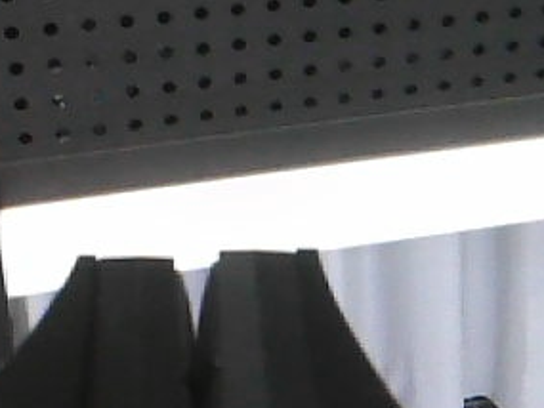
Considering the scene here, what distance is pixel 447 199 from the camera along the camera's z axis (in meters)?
0.434

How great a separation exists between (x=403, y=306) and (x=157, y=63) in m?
1.045

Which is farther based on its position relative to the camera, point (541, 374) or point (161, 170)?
point (541, 374)

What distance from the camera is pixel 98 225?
1.331ft

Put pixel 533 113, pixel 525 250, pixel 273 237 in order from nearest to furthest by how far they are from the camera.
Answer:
pixel 273 237
pixel 533 113
pixel 525 250

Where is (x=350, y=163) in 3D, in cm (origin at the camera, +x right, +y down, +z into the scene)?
(3.6, -1.9, 44.0)

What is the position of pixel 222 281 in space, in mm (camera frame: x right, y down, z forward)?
(-6, 9, 110)

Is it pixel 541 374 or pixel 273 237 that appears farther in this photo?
pixel 541 374

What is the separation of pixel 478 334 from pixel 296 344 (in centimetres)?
140.8

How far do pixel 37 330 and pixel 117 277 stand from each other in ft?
0.045

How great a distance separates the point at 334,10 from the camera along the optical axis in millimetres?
401

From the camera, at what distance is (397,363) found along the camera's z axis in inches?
56.66

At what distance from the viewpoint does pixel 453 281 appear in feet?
4.453

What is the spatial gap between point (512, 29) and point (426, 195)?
0.084 metres

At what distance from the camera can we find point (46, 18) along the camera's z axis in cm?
37.1

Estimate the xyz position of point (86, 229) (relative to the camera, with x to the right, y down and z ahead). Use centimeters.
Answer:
(-8.0, 1.1, 40.5)

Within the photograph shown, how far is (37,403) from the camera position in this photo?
8.6 centimetres

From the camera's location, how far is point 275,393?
0.091 metres

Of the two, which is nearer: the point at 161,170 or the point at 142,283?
the point at 142,283

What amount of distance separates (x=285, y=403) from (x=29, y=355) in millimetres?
25

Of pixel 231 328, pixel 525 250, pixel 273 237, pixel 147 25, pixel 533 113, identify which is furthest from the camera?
pixel 525 250

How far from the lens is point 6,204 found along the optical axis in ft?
1.330

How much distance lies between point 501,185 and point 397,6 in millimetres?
97
